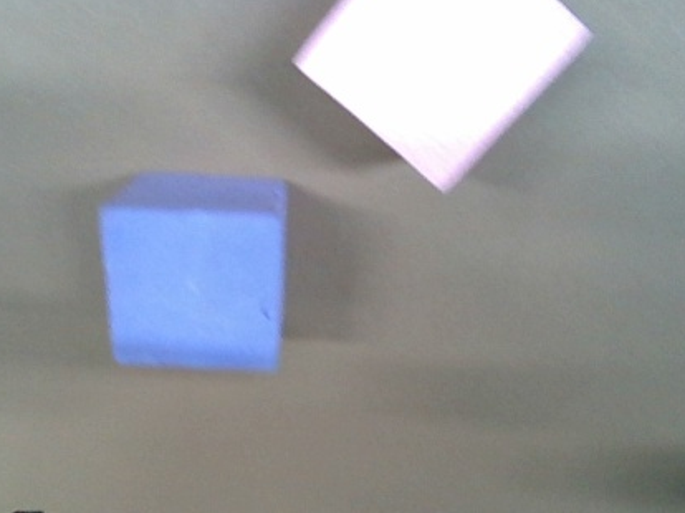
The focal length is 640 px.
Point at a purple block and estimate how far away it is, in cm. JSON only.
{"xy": [194, 272], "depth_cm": 21.9}
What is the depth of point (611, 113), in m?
0.246
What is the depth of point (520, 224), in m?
0.265
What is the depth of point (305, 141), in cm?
25.7
